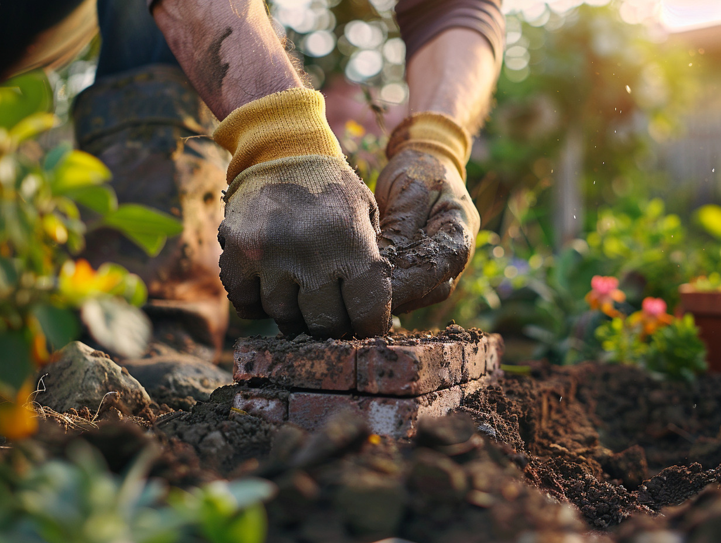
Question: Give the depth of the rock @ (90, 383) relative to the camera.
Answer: about 53 centimetres

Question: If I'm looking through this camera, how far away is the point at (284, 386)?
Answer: about 48 centimetres

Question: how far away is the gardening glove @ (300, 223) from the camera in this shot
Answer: about 48 centimetres

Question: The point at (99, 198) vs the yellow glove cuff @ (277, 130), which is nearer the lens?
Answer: the point at (99, 198)

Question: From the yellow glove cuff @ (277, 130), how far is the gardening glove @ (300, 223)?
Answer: about 7 centimetres

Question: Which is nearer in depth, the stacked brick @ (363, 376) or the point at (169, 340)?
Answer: the stacked brick @ (363, 376)

